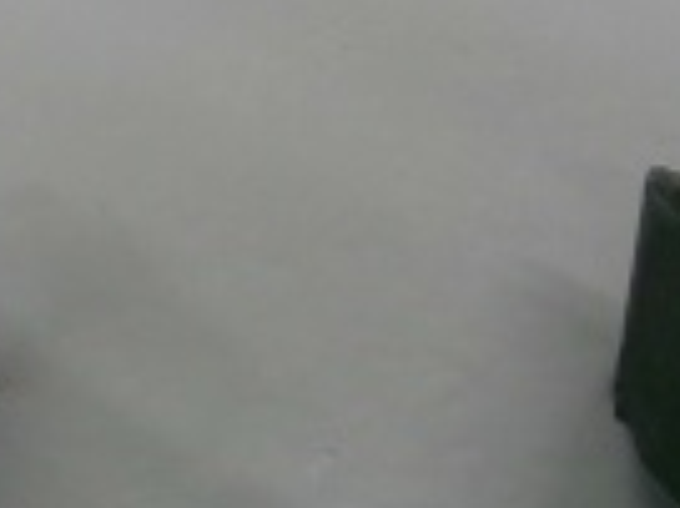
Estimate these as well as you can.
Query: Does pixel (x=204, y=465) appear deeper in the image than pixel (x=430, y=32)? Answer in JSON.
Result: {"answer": false}
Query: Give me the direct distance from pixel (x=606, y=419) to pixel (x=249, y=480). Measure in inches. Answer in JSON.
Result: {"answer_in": 1.4}
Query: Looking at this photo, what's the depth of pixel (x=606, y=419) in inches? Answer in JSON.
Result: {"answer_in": 4.3}
